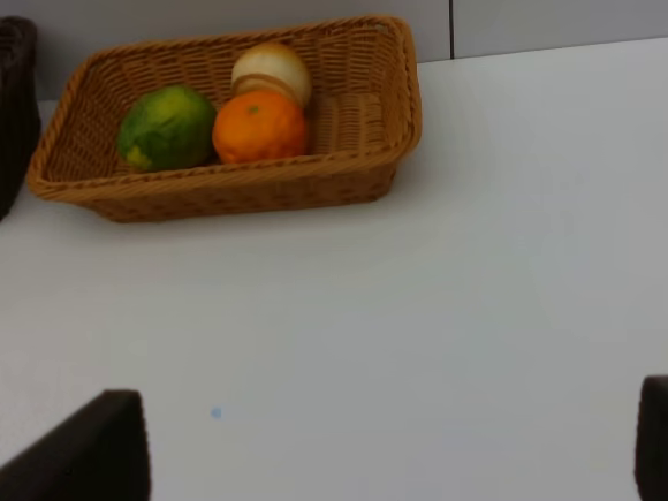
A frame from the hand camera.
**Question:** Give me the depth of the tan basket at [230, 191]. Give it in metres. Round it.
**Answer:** 0.52 metres

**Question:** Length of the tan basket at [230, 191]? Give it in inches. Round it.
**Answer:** 12 inches

